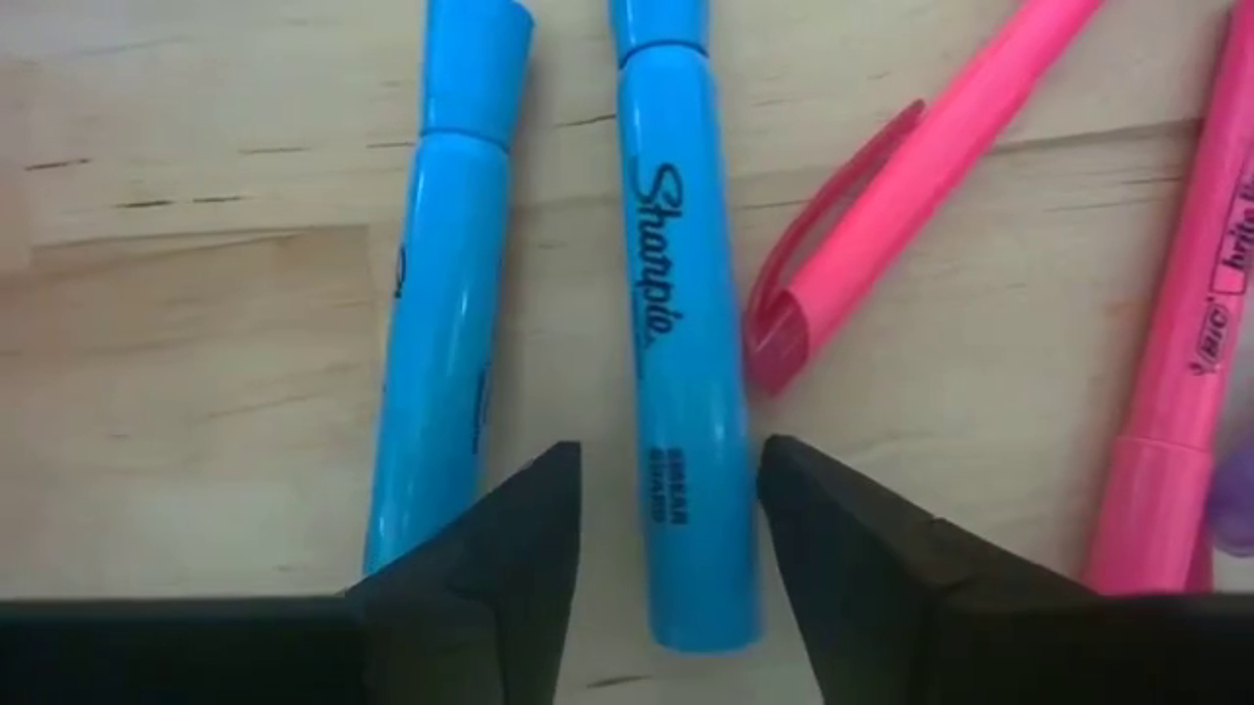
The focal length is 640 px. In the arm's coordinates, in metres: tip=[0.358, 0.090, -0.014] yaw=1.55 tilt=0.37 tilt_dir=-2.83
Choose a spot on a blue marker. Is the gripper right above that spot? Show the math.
Blue marker: pixel (698, 496)
Where the gripper would land: (682, 464)
Gap right in the picture ≈ 0.002 m
Gap up in the picture ≈ -0.002 m
Picture right, in the arm's axes = (cos(yaw), sin(yaw)) = (cos(1.55), sin(1.55)) = (0.021, 1.000)
Picture up, in the arm's axes = (-sin(yaw), cos(yaw)) = (-1.000, 0.021)
Move = gap right × picture right + gap up × picture up = 0.002 × (0.021, 1.000) + (-0.002) × (-1.000, 0.021) = (0.002, 0.002) m
New position = tip + move = (0.358, 0.090) + (0.002, 0.002) = (0.360, 0.092) m
Length of the move = √(0.002² + 0.002²) = 0.003 m
Lined up (within 0.02 m)? 0.003 < 0.02, so yes
